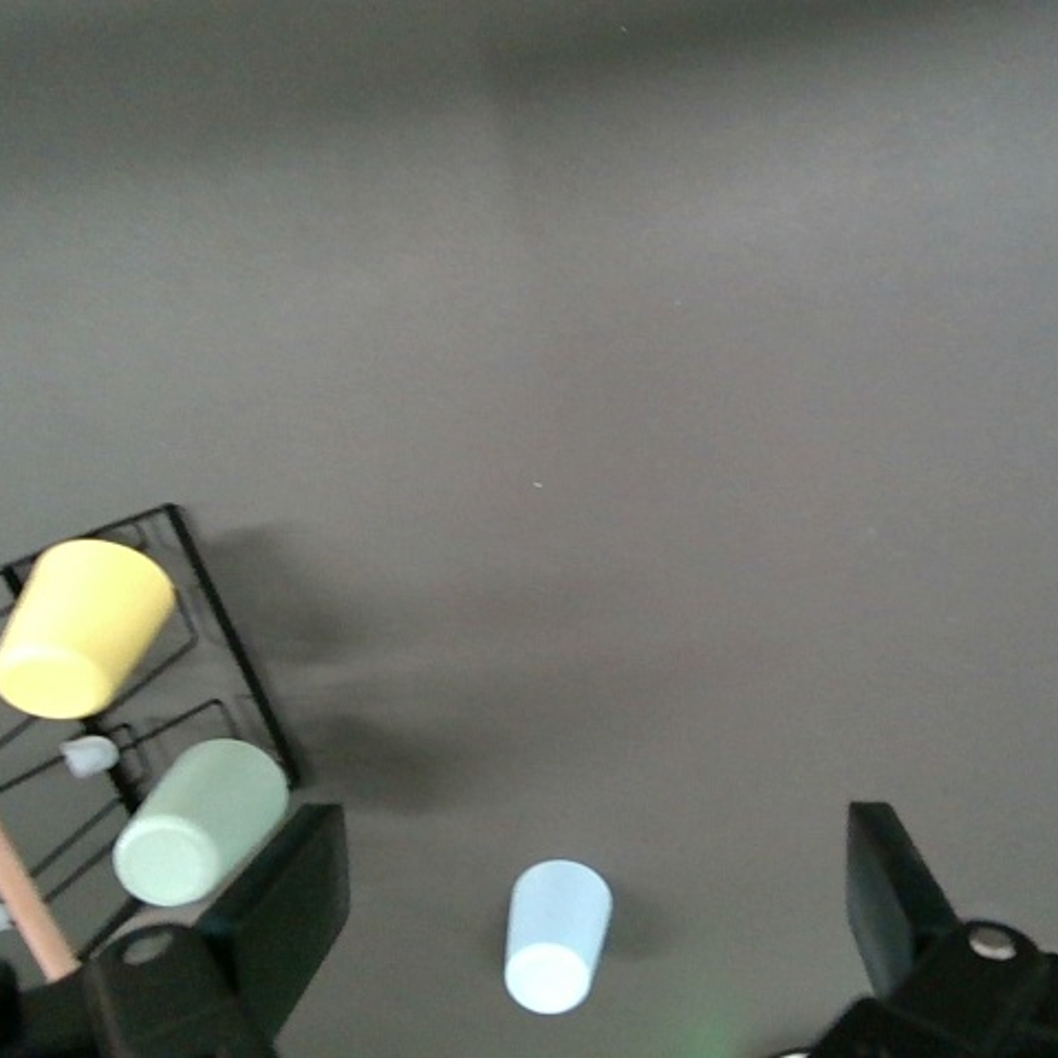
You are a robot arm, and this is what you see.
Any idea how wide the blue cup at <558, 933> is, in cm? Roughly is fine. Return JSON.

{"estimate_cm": 7}

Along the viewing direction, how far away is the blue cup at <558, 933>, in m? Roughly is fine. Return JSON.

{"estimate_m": 0.59}

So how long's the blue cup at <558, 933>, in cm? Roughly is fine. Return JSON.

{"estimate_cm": 11}

